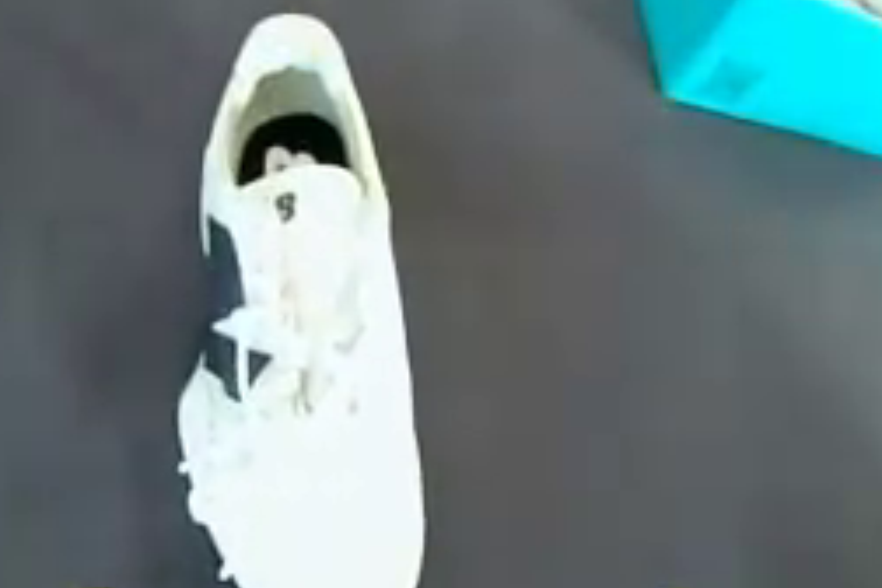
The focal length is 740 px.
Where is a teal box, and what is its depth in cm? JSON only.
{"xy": [747, 43], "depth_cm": 43.0}
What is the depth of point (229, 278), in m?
0.312
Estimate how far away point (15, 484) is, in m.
0.337
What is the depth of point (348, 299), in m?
0.305
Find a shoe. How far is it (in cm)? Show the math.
Position in the image: (295, 418)
Opposite edges: (205, 347), (403, 326)
Size in pixels = sqrt((403 - 205)**2 + (347 - 326)**2) = 199 px
Real size ~ 8.7 cm
Depth = focal length * real size / size in pixels = 740 * 8.7 / 199 = 32.4 cm
